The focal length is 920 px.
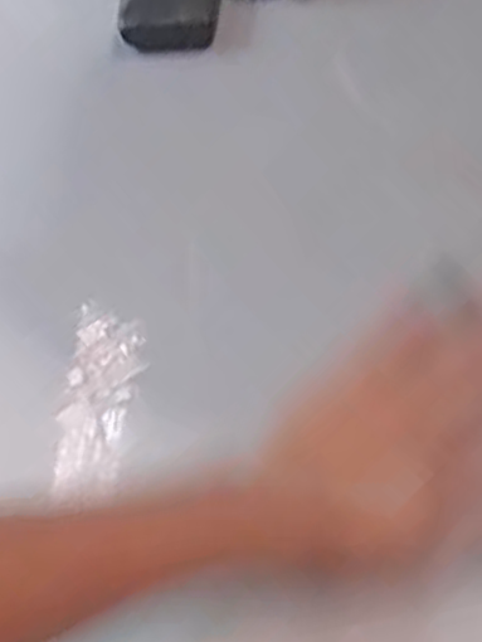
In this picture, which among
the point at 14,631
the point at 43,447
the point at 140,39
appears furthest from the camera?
the point at 140,39

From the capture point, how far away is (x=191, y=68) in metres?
0.592

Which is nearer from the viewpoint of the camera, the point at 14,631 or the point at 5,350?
the point at 14,631

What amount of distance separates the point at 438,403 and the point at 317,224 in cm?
15.0

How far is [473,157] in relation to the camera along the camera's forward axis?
1.878ft

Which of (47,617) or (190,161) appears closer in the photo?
(47,617)

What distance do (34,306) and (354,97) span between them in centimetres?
23.2

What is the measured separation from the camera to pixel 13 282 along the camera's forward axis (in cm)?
55.4

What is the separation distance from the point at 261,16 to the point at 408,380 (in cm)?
27.1

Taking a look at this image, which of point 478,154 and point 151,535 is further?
point 478,154

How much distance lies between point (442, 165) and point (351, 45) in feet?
0.315

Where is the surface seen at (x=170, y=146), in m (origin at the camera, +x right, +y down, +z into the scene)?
(-0.043, -0.103, 0.568)

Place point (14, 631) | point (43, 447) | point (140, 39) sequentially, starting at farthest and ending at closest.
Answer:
point (140, 39)
point (43, 447)
point (14, 631)

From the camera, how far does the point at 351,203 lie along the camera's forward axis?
0.572m

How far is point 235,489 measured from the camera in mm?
388

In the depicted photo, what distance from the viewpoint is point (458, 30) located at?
1.955ft

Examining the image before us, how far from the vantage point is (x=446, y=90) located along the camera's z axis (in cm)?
58.5

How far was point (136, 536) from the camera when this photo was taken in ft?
1.210

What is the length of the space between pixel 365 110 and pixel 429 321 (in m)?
0.163

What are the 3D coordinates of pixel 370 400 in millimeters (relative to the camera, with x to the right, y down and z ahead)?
(65, 41, 472)

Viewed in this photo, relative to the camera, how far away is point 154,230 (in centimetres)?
56.2

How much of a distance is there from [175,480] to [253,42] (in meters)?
0.332

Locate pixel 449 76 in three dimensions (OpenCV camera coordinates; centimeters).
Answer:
(12.4, -14.5, 58.8)
